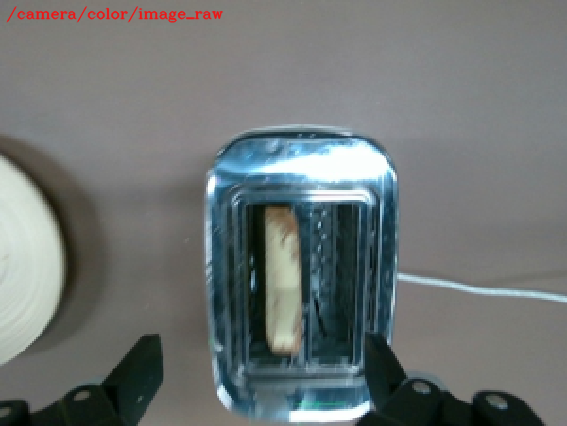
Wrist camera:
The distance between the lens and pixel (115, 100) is 42.0 cm.
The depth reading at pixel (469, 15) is 41.1 cm.
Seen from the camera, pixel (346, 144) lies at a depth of 25.7 cm.
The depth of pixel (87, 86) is 41.8 cm.
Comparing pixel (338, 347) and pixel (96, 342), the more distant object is pixel (96, 342).
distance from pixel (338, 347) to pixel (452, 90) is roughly 33.8 cm
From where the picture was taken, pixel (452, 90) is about 42.5 cm away.
